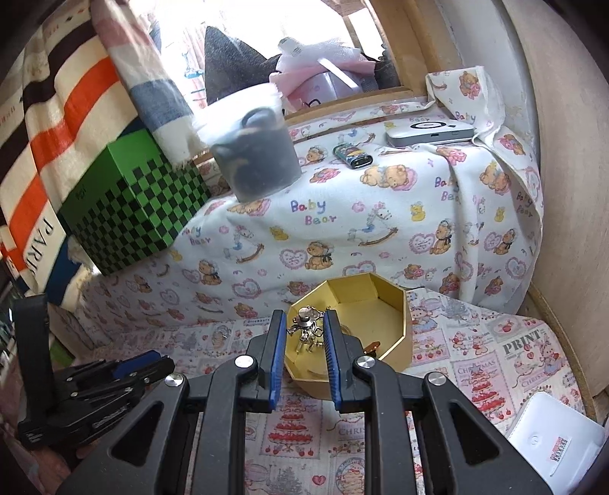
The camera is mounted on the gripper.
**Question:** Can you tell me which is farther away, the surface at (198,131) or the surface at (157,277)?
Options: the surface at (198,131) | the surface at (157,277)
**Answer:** the surface at (157,277)

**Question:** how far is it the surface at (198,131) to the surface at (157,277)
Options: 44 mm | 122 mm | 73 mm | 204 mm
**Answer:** 204 mm

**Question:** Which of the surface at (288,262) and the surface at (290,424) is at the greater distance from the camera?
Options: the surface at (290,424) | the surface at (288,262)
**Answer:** the surface at (288,262)

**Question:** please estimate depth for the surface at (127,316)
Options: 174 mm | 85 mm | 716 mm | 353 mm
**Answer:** 353 mm

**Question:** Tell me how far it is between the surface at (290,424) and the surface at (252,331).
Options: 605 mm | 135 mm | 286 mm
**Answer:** 135 mm

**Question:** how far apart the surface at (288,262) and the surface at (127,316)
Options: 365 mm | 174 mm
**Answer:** 365 mm

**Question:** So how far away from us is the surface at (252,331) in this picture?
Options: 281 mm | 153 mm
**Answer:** 281 mm

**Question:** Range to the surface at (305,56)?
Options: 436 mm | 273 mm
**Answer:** 273 mm

